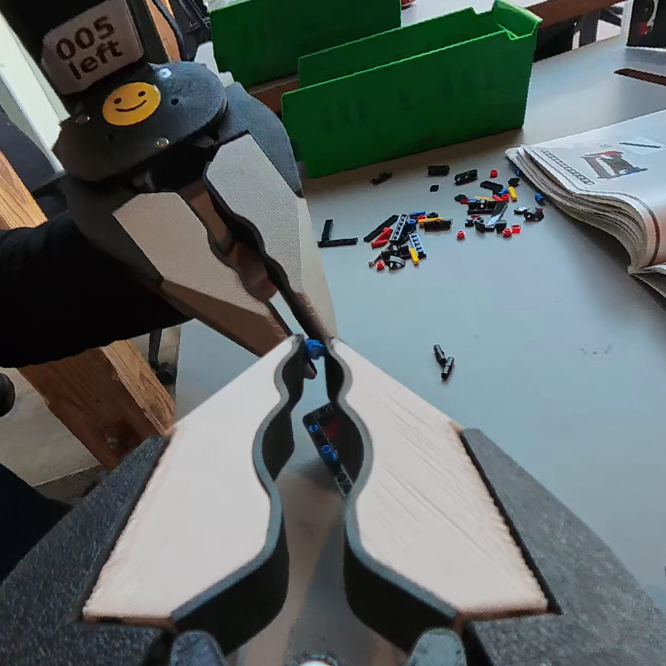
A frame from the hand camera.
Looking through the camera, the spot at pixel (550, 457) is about 0.239 metres away.
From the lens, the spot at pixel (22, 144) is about 1.290 metres away.
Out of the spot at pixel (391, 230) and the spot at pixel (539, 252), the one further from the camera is the spot at pixel (391, 230).
